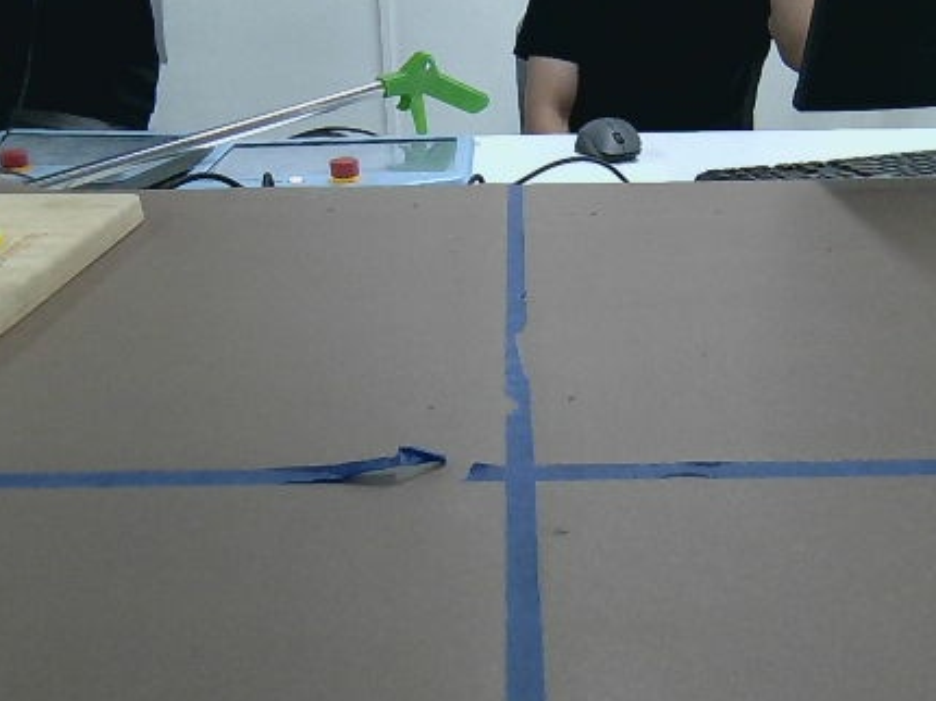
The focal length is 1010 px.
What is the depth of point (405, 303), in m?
0.493
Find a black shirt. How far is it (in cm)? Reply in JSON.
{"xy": [658, 18], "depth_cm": 161.7}
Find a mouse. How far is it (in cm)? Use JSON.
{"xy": [610, 138], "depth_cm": 120.9}
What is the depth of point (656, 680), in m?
0.253
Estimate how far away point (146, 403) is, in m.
0.397
